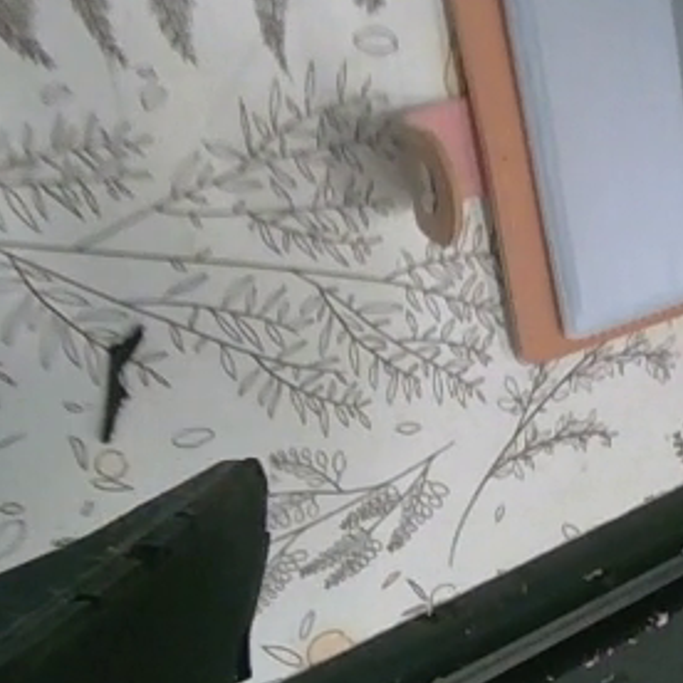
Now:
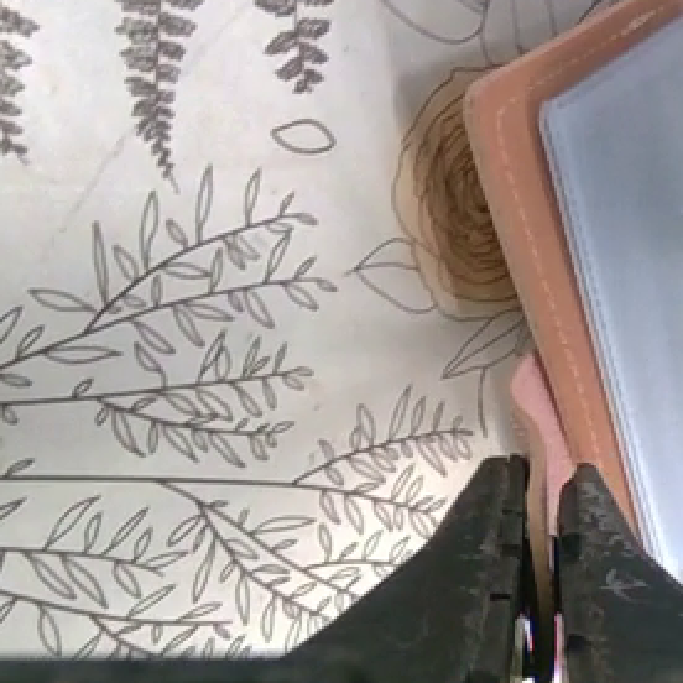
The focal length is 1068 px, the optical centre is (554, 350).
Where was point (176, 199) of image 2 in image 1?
[291, 84]
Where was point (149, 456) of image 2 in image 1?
[285, 254]
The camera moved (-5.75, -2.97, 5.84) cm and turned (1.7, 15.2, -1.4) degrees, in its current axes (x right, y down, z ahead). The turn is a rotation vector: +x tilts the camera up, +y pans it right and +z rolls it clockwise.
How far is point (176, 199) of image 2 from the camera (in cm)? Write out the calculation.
Same point in image 1: (291, 84)
Lens distortion: small
With the camera's turn undone = (291, 84) rotated by (-1.7, -15.2, 1.4) degrees = (-28, 80)
Disparity in x = -28 − 176 = -204 px
Pixels from centre = -28 − 554 = -582 px
Depth = (focal length × move right − pixels from centre × move ahead) / disparity = (1068 × (-5.75) − (-582) × 5.84) / (-204) = (-6141 − (-3398.88)) / (-204) = -2742.12 / (-204) = 13.4 cm
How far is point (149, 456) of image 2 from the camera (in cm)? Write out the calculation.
Same point in image 1: (285, 254)
Lens distortion: small
With the camera's turn undone = (285, 254) rotated by (-1.7, -15.2, 1.4) degrees = (-43, 266)
Disparity in x = -43 − 149 = -192 px
Pixels from centre = -43 − 554 = -597 px
Depth = (focal length × move right − pixels from centre × move ahead) / disparity = (1068 × (-5.75) − (-597) × 5.84) / (-192) = (-6141 − (-3486.48)) / (-192) = -2654.52 / (-192) = 13.8 cm
